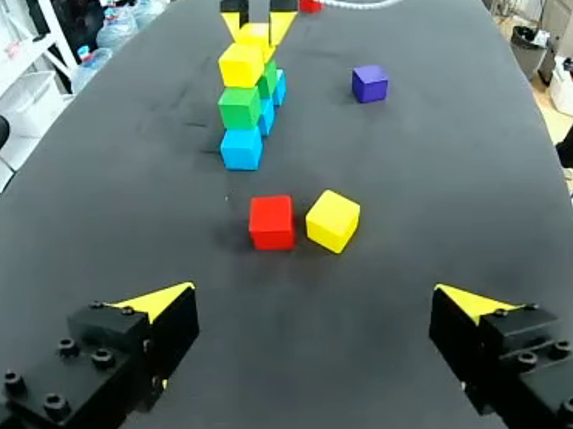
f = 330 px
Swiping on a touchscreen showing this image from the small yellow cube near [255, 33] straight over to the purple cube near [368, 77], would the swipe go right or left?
right

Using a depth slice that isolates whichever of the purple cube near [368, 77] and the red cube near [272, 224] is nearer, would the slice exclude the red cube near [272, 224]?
no

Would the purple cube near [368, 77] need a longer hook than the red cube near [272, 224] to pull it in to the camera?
yes

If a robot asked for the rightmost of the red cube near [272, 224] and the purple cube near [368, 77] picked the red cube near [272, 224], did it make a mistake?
yes

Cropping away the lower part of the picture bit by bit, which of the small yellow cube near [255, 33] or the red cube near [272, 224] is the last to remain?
the small yellow cube

